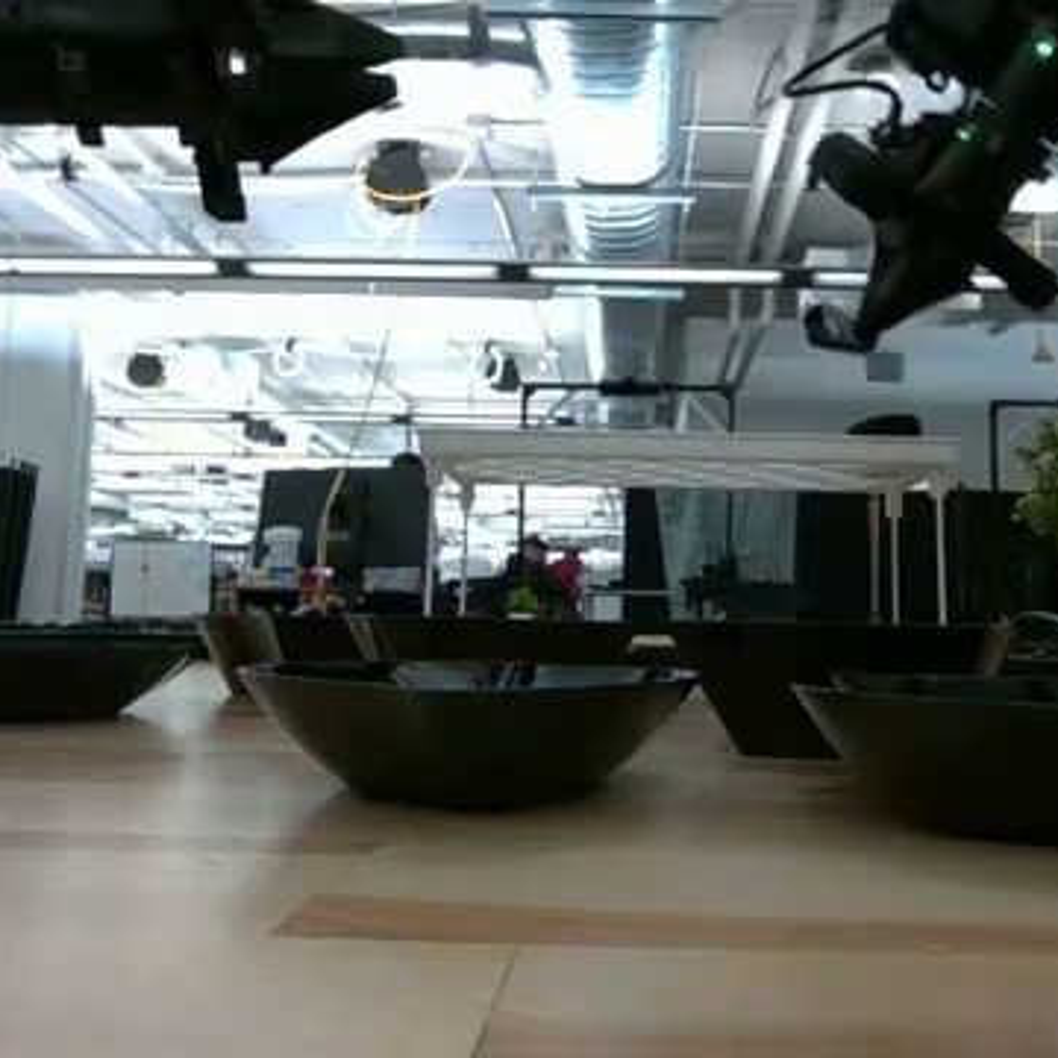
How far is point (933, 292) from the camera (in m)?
0.604
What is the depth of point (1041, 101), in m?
0.538
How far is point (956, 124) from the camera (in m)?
0.576
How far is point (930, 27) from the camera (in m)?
0.576
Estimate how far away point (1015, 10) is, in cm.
55.4
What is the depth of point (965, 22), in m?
0.560
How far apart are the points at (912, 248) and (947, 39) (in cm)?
12.2
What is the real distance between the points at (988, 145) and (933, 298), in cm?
9.5
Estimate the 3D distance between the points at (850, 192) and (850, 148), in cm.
3.0
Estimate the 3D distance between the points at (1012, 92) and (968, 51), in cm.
4.4
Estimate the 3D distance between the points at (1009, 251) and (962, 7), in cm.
14.8
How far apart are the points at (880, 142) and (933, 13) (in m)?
0.076
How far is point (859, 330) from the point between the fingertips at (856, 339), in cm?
1.0
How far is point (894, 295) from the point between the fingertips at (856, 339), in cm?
4.7
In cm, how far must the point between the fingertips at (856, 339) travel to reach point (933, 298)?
5.7
